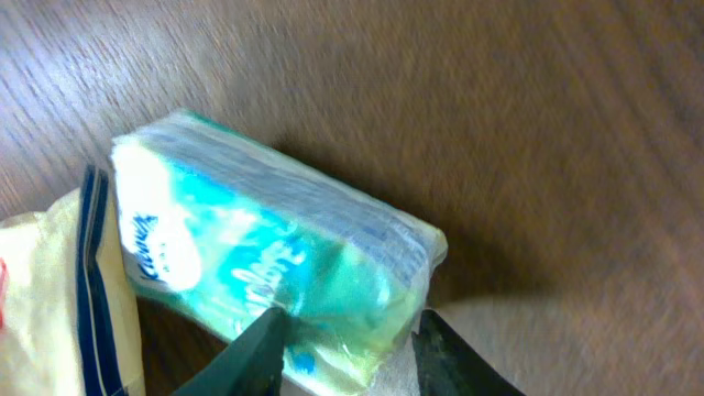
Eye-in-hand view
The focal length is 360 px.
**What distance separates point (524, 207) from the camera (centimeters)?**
9.7

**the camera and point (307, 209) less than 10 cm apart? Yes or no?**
Yes.

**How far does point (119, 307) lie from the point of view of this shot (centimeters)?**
10.0

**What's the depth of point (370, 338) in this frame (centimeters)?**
8.3

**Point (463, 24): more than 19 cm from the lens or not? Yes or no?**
No.

